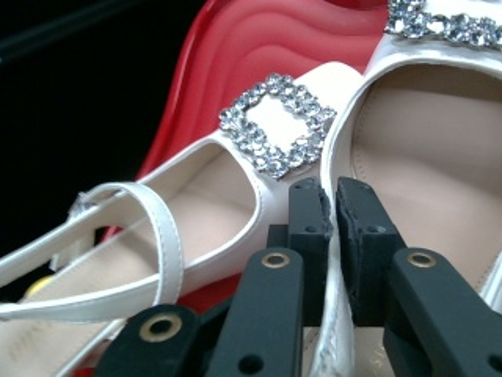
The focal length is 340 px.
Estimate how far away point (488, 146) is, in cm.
12.8
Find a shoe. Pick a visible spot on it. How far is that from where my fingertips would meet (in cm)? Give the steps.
Where the fingertips would meet: pixel (327, 208), depth ≈ 11.2 cm
Shoe: pixel (193, 215), depth ≈ 18.9 cm
Forward = object depth - fingertip depth = 18.9 - 11.2 = 7.7 cm
Right of the fingertips ≈ -6.8 cm
Down from the fingertips ≈ 0.9 cm
Straight-line distance = √(forward² + right² + down²) = √(7.7² + (-6.8)² + 0.9²) = 10.3 cm
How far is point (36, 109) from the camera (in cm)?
89.7
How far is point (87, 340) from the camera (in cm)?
15.1
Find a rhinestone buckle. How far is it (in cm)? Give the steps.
Pixel: (275, 161)
Opposite edges: (246, 156), (312, 95)
Size in pixels = √((312 - 246)² + (156 - 95)²) = 90 px
True size ≈ 4.1 cm
Depth = focal length × true size / size in pixels = 340 × 4.1 / 90 = 15.5 cm
